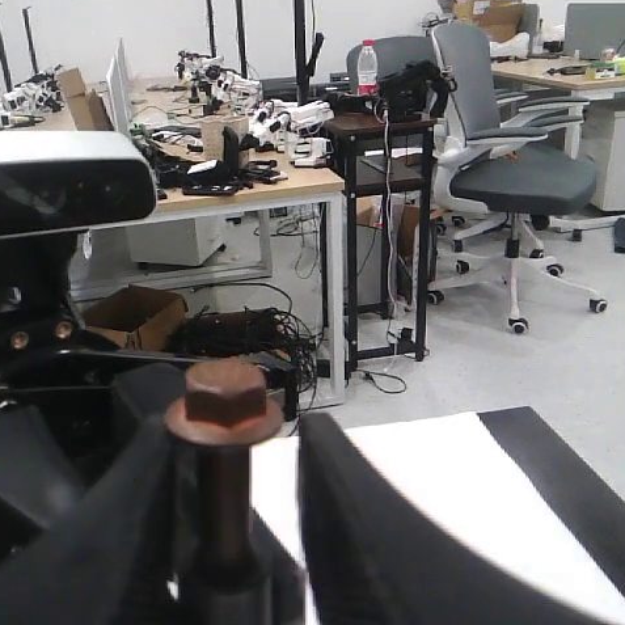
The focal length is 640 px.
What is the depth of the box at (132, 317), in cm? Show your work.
Physical size ≈ 34.8 cm
Endpoints: (86, 309), (179, 325)
Apparent size = √((179 - 86)² + (325 - 309)²) = 94 px
Distance = focal length × physical size / apparent size = 640 × 34.8 / 94 = 236.9 cm
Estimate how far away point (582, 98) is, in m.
2.751
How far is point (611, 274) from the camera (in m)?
2.826
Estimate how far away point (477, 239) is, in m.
3.190
